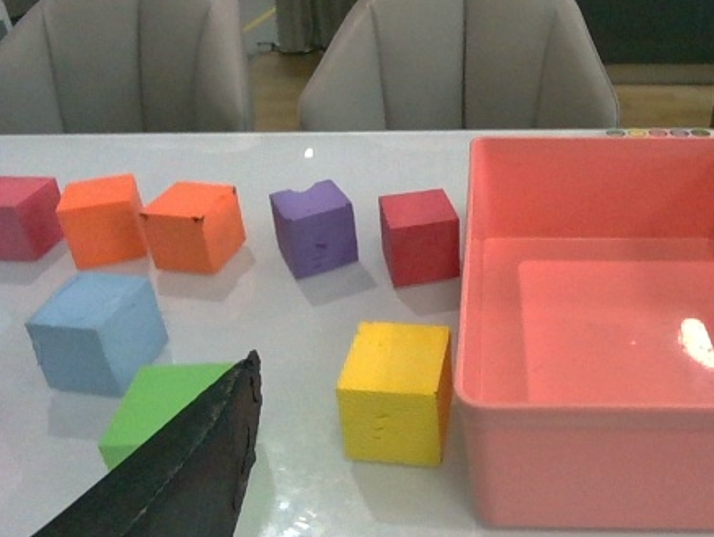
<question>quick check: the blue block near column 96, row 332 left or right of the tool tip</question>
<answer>Left, no doubt.</answer>
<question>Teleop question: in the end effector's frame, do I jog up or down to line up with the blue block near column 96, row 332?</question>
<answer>It's down in the gripper's frame.</answer>
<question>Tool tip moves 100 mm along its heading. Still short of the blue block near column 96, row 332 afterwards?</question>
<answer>yes</answer>
